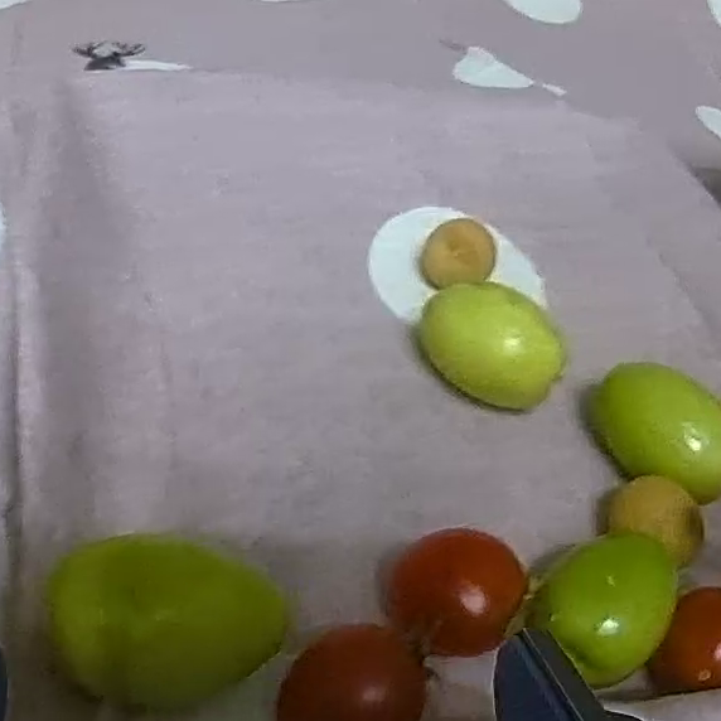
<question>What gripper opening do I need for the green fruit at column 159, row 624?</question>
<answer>4.9 cm</answer>
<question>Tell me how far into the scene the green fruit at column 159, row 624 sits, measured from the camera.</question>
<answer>14.3 cm</answer>
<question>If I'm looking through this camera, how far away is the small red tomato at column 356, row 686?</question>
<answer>14.8 cm</answer>
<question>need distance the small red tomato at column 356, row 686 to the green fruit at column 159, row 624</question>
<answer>4.1 cm</answer>
